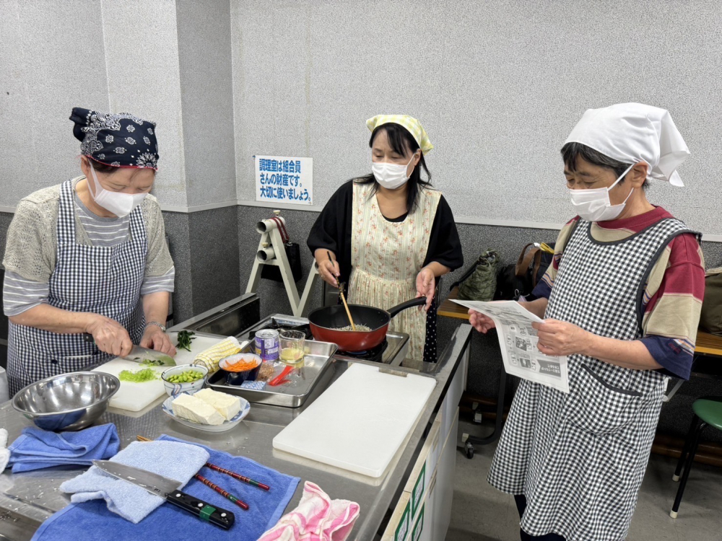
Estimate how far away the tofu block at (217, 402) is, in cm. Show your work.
Edge pixels: (203, 388), (237, 414)
True size ~ 9.8 cm
Size in the image = sqrt((237 - 203)**2 + (414 - 388)**2) = 43 px
Focal length ~ 470 px
Depth = focal length * true size / size in the image = 470 * 9.8 / 43 = 107.1 cm
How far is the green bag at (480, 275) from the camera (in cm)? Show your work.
Edge pixels: (486, 250), (486, 301)
True size ~ 28.5 cm
Size in the image = 301 - 250 = 51 px
Depth = focal length * true size / size in the image = 470 * 28.5 / 51 = 262.6 cm
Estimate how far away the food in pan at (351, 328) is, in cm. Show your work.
Edge pixels: (336, 328), (371, 330)
True size ~ 12.1 cm
Size in the image = sqrt((371 - 336)**2 + (330 - 328)**2) = 35 px
Depth = focal length * true size / size in the image = 470 * 12.1 / 35 = 162.5 cm
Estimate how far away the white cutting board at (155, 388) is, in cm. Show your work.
Edge pixels: (119, 387), (222, 339)
True size ~ 29.1 cm
Size in the image = sqrt((222 - 119)**2 + (387 - 339)**2) = 114 px
Depth = focal length * true size / size in the image = 470 * 29.1 / 114 = 120.0 cm
